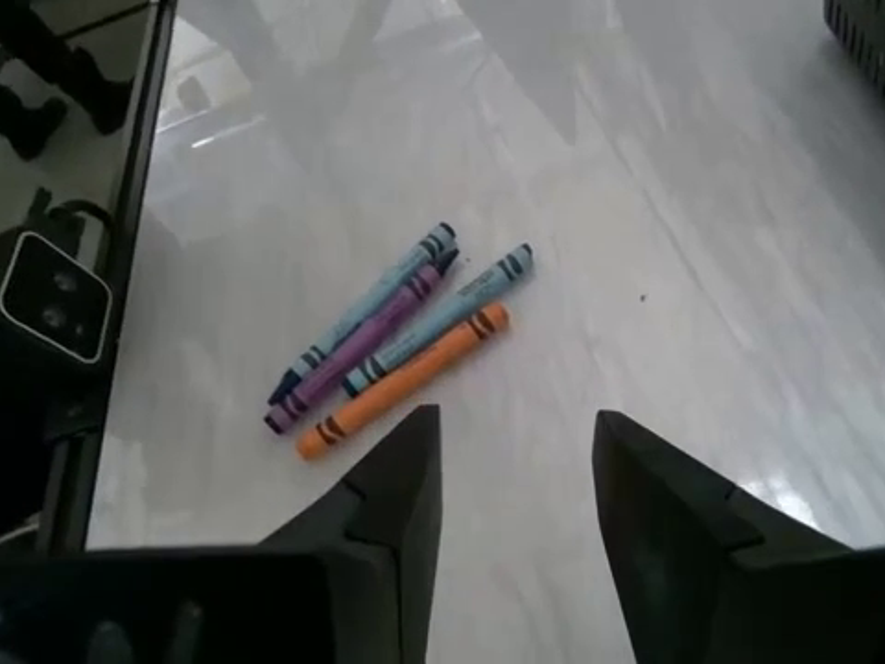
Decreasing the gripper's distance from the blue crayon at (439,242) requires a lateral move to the left.
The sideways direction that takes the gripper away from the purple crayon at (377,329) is right.
